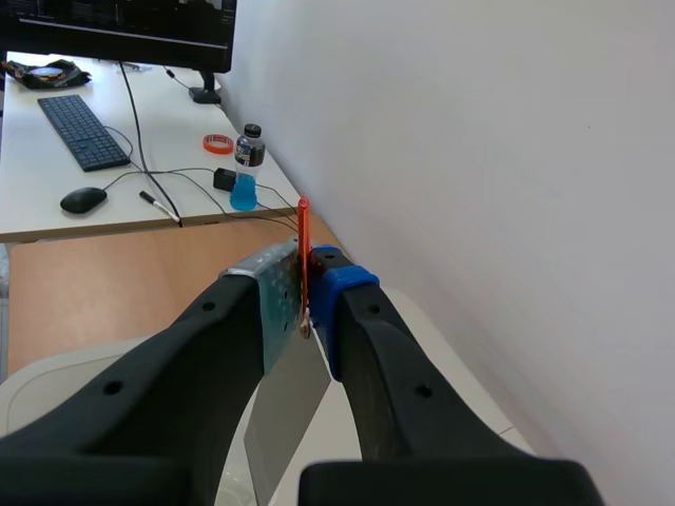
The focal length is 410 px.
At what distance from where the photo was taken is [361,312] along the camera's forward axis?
0.090 meters

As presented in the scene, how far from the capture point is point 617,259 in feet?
1.765

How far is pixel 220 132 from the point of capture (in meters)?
1.350

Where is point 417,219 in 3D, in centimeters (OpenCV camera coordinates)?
(14.9, -6.3, 83.8)

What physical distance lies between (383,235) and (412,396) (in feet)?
2.884

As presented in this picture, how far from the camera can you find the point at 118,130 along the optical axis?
119.6 cm

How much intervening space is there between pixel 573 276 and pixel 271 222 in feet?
2.371

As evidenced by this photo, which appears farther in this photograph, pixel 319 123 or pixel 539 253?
pixel 319 123

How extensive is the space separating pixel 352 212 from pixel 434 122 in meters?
0.327

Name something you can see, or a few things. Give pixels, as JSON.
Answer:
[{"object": "orange handle", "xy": [303, 227]}]

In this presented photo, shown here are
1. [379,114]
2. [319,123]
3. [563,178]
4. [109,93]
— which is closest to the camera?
[563,178]

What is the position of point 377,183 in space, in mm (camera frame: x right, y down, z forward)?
(76, -150, 930)

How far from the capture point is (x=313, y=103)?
109.5 cm

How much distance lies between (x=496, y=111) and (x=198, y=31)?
3.116 ft

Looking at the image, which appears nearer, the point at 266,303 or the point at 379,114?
the point at 266,303

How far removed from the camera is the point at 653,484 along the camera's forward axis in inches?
21.18

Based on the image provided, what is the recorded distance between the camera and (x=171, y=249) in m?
0.917

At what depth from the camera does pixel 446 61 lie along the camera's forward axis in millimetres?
722
